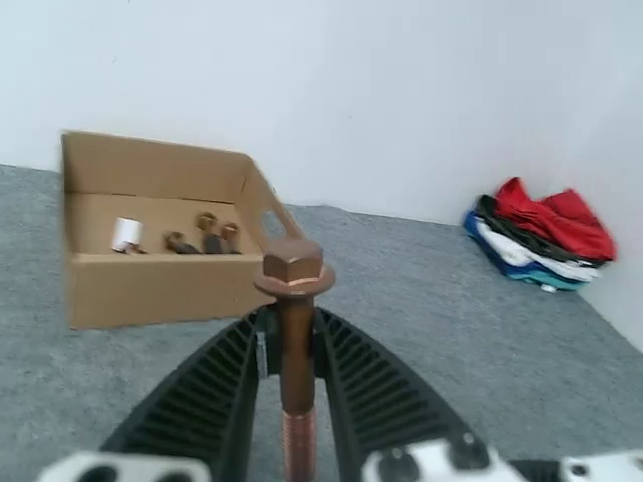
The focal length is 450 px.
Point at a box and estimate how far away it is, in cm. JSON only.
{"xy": [159, 185], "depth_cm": 48.1}
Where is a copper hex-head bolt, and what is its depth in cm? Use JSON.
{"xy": [293, 275], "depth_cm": 11.5}
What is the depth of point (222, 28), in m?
0.449
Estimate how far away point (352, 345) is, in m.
0.107
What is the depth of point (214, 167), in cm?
49.8
